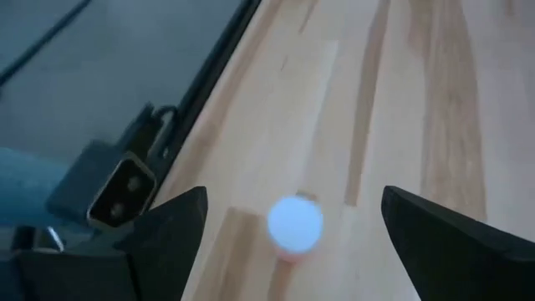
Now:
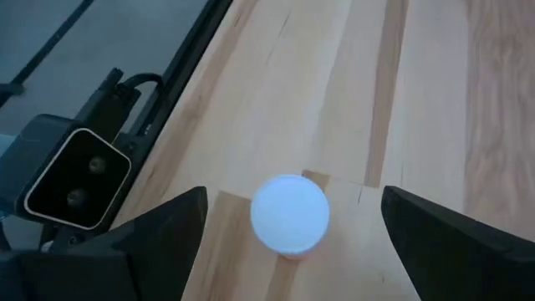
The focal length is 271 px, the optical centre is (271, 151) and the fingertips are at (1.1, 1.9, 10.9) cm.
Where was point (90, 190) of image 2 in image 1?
[125, 204]
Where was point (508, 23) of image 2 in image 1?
[454, 82]
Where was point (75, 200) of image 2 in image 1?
[116, 212]
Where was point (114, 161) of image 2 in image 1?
[144, 181]
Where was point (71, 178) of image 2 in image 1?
[116, 195]
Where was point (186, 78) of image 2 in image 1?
[198, 109]
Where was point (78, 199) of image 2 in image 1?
[118, 211]
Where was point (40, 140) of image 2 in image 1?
[97, 162]
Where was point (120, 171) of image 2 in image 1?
[148, 189]
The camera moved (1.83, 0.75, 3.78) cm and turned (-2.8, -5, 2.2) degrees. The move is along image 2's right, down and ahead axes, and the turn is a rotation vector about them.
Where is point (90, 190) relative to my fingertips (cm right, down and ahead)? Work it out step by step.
Same point in image 1: (125, 204)
Lens distortion: small
Corrected for the turn = (125, 204) rotated by (2.8, 5, -2.2) degrees = (157, 193)
Disparity in x = 157 - 90 = 67 px
Pixels from centre = 157 - 271 = -114 px
Depth = (focal length · move right - pixels from centre · move ahead) / disparity = (271 · 1.83 - (-114) · 3.78) / 67 = (495.93 - (-430.92)) / 67 = 926.85 / 67 = 13.8 cm
Right of the camera = (x - centre x) · depth / focal length = (90 - 271) · 13.8 / 271 = -9.2 cm
Down from the camera = (y - centre y) · depth / focal length = (190 - 151) · 13.8 / 271 = 2.0 cm
From the fingertips = (right, down, depth) - fingertips = (-9.2, 2.0, 13.8) - (1.1, 1.9, 10.9) = (-10.3, 0.1, 2.9) cm
Would closing now pinch that exact spot? no
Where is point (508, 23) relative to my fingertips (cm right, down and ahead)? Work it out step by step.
Same point in image 1: (454, 82)
Lens distortion: small
Corrected for the turn = (454, 82) rotated by (2.8, 5, -2.2) degrees = (491, 54)
Disparity in y = 54 - 23 = 31 px
Pixels from centre = 54 - 151 = -97 px
Depth = (focal length · move down - pixels from centre · move ahead) / disparity = (271 · 0.75 - (-97) · 3.78) / 31 = (203.25 - (-366.66)) / 31 = 569.91 / 31 = 18.4 cm
Right of the camera ≈ 16.2 cm
Down from the camera ≈ -8.8 cm
From the fingertips = (right, down, depth) - fingertips = (16.2, -8.8, 18.4) - (1.1, 1.9, 10.9) = (15.1, -10.7, 7.5) cm
Would closing now pinch that exact spot? no
